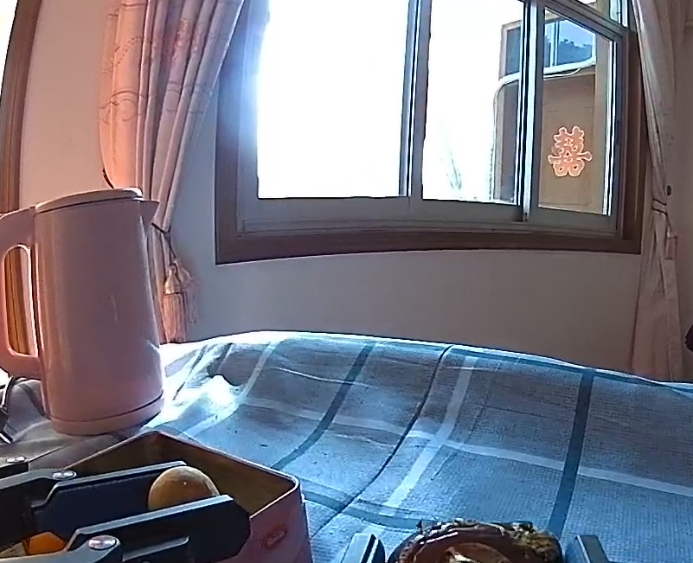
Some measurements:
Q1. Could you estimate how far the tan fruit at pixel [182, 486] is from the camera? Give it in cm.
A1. 14.8

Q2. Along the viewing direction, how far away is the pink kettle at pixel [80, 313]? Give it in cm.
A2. 47.7

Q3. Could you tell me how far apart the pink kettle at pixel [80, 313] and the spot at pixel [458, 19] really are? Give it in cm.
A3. 165.8

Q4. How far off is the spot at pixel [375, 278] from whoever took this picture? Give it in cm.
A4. 151.9

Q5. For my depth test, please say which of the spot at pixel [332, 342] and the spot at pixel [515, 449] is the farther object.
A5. spot at pixel [332, 342]

